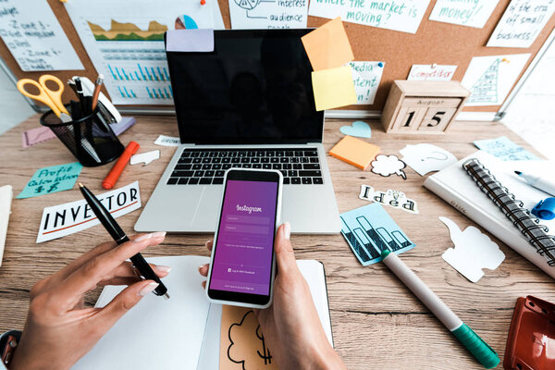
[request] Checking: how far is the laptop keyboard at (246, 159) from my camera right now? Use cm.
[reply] 41.9 cm
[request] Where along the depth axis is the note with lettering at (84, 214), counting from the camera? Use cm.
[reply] 35.4 cm
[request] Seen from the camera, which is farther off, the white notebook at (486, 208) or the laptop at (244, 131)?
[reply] The laptop
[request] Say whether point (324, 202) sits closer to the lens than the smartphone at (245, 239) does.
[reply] No
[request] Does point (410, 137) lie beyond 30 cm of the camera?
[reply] Yes
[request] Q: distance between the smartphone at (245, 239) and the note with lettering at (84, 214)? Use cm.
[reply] 23.4 cm
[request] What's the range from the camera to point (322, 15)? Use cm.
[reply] 43.1 cm
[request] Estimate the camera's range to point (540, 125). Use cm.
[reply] 53.3 cm
